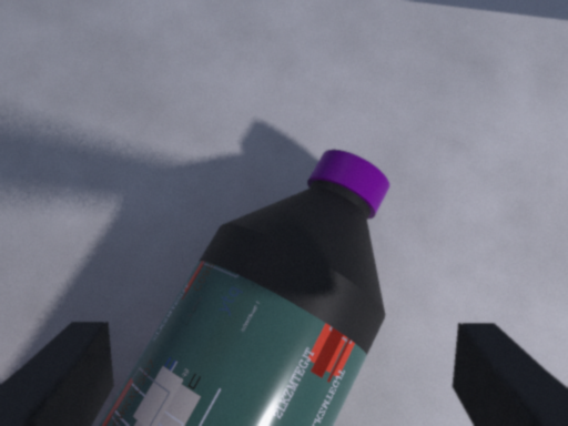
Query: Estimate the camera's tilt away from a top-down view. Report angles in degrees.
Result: Approximately 17 degrees.
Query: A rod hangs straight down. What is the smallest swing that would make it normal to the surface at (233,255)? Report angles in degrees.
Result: Approximately 36 degrees.
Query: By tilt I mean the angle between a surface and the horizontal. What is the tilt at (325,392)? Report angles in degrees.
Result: Approximately 47 degrees.
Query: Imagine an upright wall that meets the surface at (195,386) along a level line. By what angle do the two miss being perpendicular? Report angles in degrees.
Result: Approximately 15 degrees.
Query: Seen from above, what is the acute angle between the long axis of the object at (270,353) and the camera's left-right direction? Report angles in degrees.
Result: Approximately 61 degrees.
